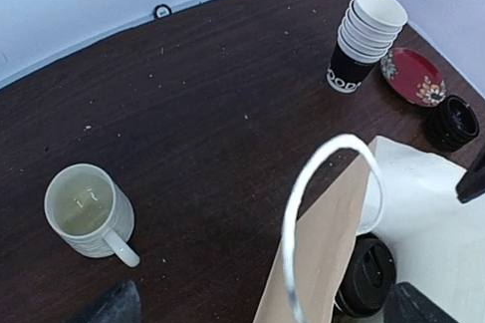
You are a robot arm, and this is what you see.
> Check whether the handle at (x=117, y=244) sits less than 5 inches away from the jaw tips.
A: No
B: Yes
A
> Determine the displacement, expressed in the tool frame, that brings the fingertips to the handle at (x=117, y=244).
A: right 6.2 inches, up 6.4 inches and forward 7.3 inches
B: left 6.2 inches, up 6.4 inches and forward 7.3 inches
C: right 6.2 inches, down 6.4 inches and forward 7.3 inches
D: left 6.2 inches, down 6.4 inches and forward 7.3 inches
D
